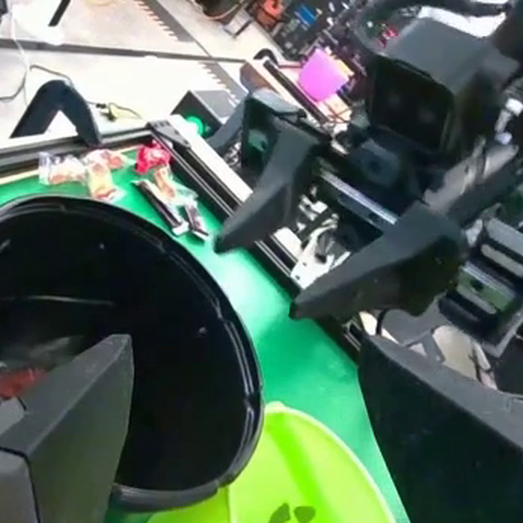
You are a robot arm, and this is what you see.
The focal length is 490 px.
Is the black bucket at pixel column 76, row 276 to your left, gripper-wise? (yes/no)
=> Yes.
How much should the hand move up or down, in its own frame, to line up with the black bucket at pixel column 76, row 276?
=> 5.7 centimetres down.
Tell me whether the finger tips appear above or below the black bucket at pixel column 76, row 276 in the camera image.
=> Below.
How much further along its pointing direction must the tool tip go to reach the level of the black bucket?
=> 21.3 centimetres.
